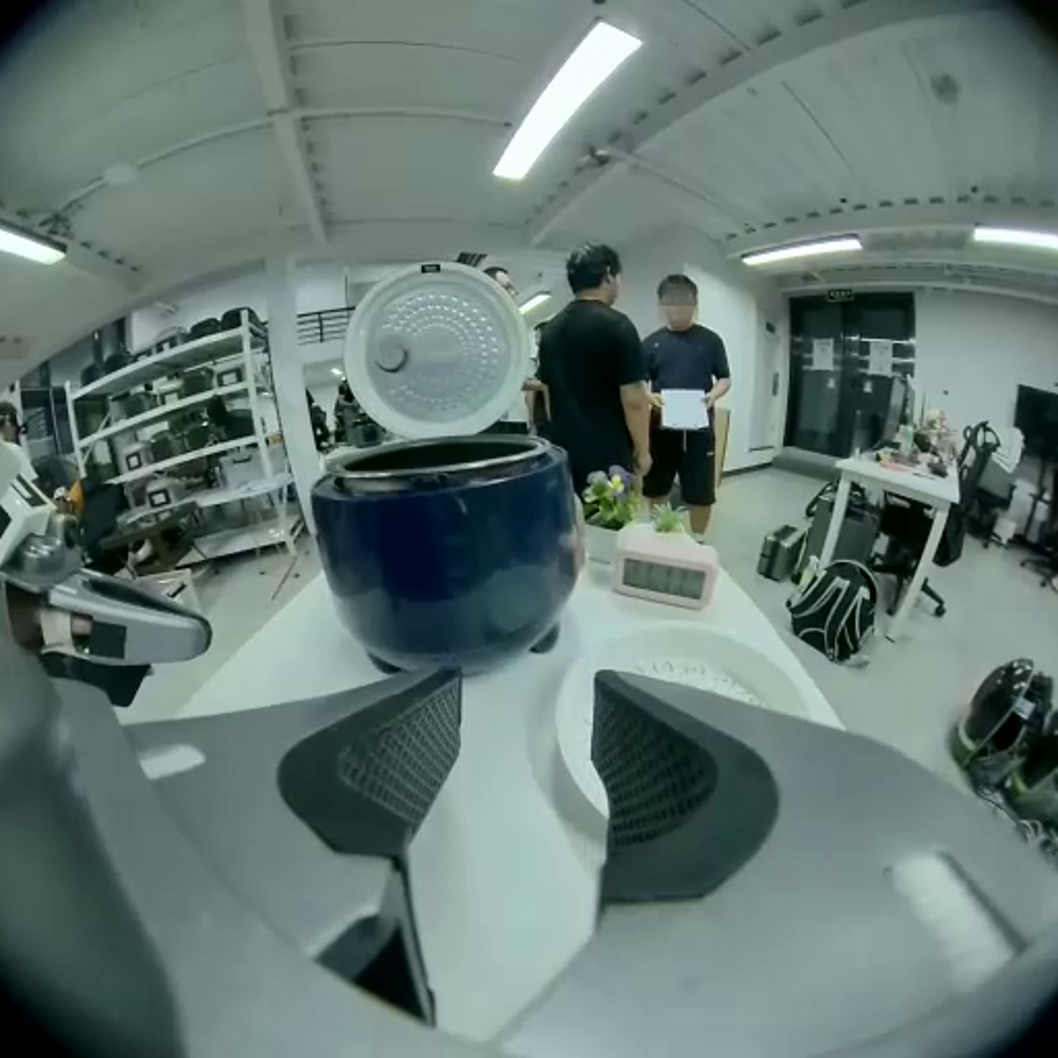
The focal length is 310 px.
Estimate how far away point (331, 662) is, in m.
0.324
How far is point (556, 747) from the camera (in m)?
0.230
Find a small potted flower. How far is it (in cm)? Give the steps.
Position in the image: (608, 496)
Endpoints: (610, 468), (610, 561)
Size in pixels = 561 − 468 = 93 px
True size ≈ 14.8 cm
Distance = focal length × true size / size in pixels = 310 × 14.8 / 93 = 49.3 cm
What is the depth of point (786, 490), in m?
3.017
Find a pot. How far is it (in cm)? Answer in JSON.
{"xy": [447, 542], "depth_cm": 22.5}
